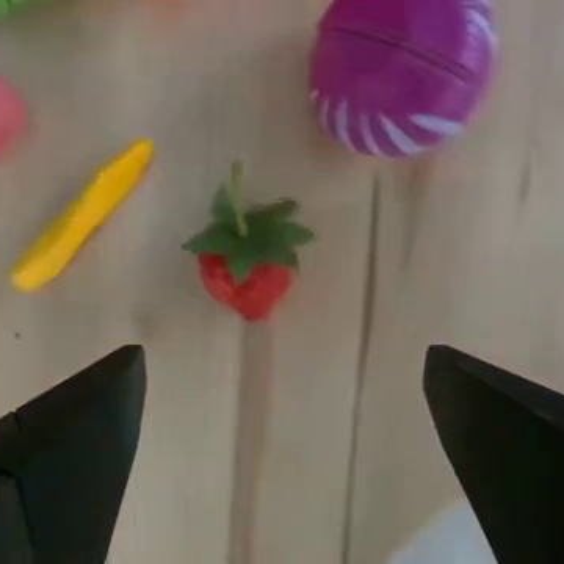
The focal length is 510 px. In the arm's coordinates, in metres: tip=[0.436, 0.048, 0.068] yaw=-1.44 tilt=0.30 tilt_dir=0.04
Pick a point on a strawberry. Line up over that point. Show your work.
Strawberry: pixel (245, 245)
Going straight down, the gripper lands at: (276, 321)
Offset right in the picture ≈ -0.012 m
Offset up in the picture ≈ 0.027 m
Picture right, in the arm's axes = (cos(yaw), sin(yaw)) = (cos(-1.44), sin(-1.44)) = (0.130, -0.991)
Picture up, in the arm's axes = (-sin(yaw), cos(yaw)) = (0.991, 0.130)
Move = offset right × picture right + offset up × picture up = -0.012 × (0.130, -0.991) + 0.027 × (0.991, 0.130) = (0.025, 0.015) m
Target = tip + move = (0.436, 0.048) + (0.025, 0.015) = (0.461, 0.063) m
Distance to move = √(0.025² + 0.015²) = 0.029 m
Lined up already (within 0.02 m)? 0.029 ≥ 0.02, so no
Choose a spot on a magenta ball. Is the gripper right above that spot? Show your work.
Magenta ball: pixel (404, 52)
Going straight down, the gripper lands at: (276, 321)
Offset right in the picture ≈ 0.030 m
Offset up in the picture ≈ 0.078 m
Picture right, in the arm's axes = (cos(yaw), sin(yaw)) = (cos(-1.44), sin(-1.44)) = (0.130, -0.991)
Picture up, in the arm's axes = (-sin(yaw), cos(yaw)) = (0.991, 0.130)
Move = offset right × picture right + offset up × picture up = 0.030 × (0.130, -0.991) + 0.078 × (0.991, 0.130) = (0.081, -0.020) m
Target = tip + move = (0.436, 0.048) + (0.081, -0.020) = (0.517, 0.028) m
Distance to move = √(0.081² + (-0.020)²) = 0.083 m
Lined up (within 0.02 m)? 0.083 ≥ 0.02, so no
